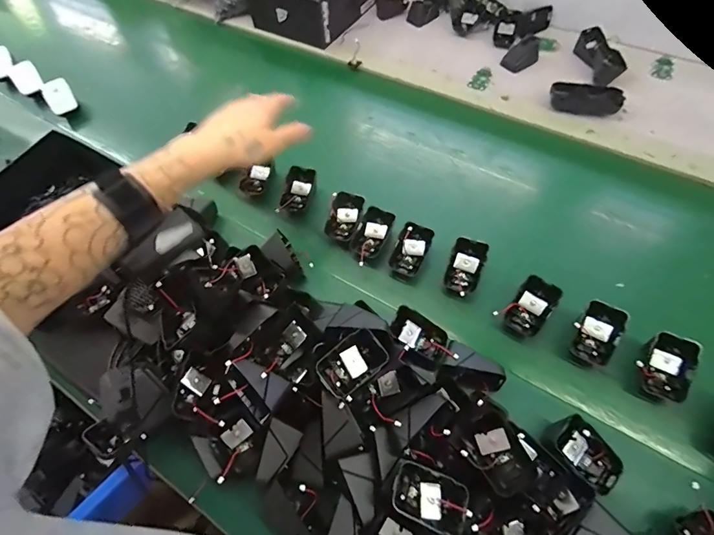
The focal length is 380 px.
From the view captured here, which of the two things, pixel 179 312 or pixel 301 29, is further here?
pixel 301 29

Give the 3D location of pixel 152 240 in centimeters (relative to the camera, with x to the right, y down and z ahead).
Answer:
(-18.0, -2.4, 33.3)

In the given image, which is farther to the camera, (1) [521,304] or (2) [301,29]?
(2) [301,29]

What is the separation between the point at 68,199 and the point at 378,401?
1.090ft

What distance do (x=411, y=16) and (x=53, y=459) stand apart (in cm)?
108.4

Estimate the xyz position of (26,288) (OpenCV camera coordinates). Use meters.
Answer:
(-0.244, 0.016, 0.280)

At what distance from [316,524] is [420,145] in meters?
0.550

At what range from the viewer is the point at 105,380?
0.414 meters

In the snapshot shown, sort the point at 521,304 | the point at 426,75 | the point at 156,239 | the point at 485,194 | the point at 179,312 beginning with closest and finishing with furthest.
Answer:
the point at 156,239
the point at 179,312
the point at 521,304
the point at 485,194
the point at 426,75

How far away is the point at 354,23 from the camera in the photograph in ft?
2.687

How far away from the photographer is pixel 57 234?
0.293 m

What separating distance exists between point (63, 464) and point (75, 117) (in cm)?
61.7

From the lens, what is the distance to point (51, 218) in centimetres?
29.4

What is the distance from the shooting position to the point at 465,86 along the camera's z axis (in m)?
0.689

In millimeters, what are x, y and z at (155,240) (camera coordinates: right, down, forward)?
(-177, -24, 332)

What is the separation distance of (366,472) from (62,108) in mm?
807

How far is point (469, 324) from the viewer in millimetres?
478

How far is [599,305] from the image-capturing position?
0.434m

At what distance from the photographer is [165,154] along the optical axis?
0.352 meters

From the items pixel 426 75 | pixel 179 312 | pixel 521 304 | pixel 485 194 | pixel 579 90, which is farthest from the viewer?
pixel 426 75

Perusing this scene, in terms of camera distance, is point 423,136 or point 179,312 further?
point 423,136

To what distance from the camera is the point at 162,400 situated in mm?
388

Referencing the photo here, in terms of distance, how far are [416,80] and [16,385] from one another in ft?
2.331
